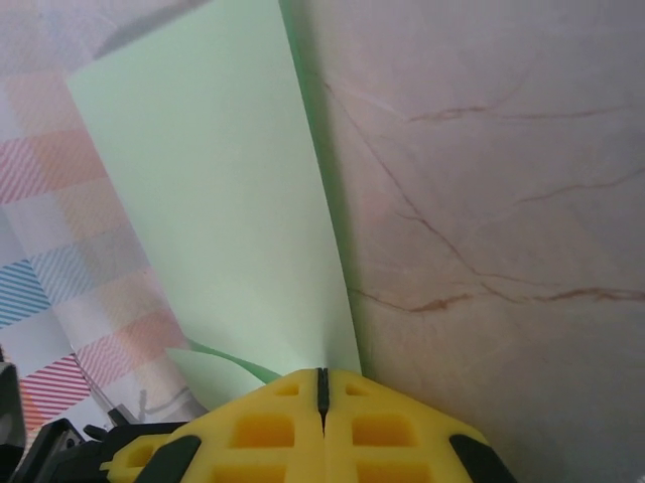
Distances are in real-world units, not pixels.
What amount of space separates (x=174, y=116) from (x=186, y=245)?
4.4 cm

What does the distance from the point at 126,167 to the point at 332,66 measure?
0.102 m

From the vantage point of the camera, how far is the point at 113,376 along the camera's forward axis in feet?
1.308

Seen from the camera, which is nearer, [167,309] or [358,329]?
[358,329]

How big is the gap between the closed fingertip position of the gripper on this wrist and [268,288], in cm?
2.9

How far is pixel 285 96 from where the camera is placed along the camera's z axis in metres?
0.073

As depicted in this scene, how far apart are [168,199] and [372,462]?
0.326ft

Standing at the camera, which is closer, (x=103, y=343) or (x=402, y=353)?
(x=402, y=353)

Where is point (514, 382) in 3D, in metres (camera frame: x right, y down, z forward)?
(0.031, 0.022, 0.062)

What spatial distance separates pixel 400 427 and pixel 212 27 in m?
0.085

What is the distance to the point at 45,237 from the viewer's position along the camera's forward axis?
0.359 m

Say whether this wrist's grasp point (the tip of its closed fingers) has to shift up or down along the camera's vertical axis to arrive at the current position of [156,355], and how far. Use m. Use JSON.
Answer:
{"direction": "down", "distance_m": 0.030}

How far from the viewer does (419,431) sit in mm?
64

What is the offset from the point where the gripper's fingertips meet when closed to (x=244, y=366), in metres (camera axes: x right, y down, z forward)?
(-0.027, 0.008, 0.044)

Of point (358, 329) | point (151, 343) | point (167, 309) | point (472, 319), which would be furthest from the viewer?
point (151, 343)

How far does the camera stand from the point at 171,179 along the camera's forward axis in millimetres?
119

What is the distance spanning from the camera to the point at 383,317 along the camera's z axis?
7.8 cm

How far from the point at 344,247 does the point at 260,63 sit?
3.8cm

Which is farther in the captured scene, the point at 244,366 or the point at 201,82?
the point at 244,366

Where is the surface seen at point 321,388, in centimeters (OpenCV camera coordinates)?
(0.1, 2.9, 7.9)

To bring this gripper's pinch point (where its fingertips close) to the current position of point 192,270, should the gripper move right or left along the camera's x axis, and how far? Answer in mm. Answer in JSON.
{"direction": "left", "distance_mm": 44}

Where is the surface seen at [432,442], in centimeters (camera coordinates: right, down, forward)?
(1.8, 3.1, 6.0)

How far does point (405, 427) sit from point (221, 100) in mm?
76

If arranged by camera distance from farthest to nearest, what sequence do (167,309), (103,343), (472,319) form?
(103,343) > (167,309) > (472,319)

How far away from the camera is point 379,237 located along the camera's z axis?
0.232ft

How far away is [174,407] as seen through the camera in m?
0.248

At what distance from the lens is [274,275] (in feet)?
0.325
